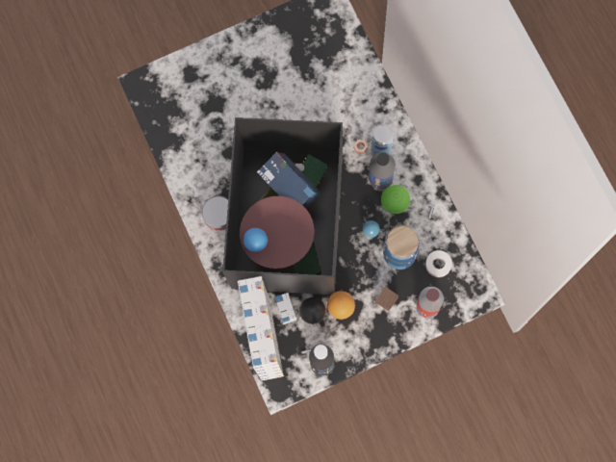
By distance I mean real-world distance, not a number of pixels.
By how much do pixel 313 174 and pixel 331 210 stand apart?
116 mm

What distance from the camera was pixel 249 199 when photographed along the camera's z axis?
9.572 feet

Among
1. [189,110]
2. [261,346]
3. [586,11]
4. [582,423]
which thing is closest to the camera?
[261,346]

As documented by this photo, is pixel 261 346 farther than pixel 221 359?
No

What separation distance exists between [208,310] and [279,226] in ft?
3.598

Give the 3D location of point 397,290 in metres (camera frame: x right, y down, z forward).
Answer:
(0.226, 0.148, 2.854)

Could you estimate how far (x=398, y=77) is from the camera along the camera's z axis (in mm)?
3687

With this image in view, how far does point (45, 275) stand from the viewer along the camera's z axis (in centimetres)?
382.4

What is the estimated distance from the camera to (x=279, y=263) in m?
2.715

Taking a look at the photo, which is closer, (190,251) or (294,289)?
(294,289)

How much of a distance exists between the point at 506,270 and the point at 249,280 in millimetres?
1118

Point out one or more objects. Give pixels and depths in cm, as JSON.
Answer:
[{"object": "block", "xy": [386, 298], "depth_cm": 280.8}, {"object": "can", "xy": [216, 213], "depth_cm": 287.8}]

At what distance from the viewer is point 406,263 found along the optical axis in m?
2.797

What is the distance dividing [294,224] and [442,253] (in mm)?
391

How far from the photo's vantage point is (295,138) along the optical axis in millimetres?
2856

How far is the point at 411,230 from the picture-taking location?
9.006ft

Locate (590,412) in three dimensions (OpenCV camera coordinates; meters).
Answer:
(0.909, 0.584, 3.664)

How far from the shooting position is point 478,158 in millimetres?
3156
